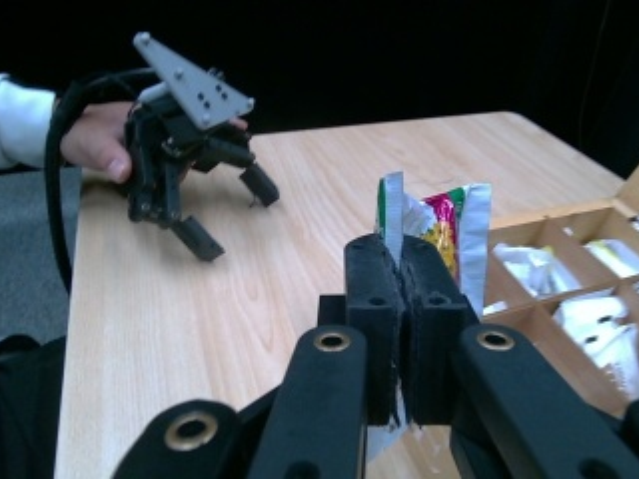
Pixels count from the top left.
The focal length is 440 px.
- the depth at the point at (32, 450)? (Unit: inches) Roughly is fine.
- 13 in
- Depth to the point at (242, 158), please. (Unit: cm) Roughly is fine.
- 39 cm
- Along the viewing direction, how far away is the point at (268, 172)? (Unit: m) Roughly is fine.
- 0.48 m
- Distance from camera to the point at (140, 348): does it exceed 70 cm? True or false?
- False
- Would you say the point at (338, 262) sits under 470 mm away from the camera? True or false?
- True
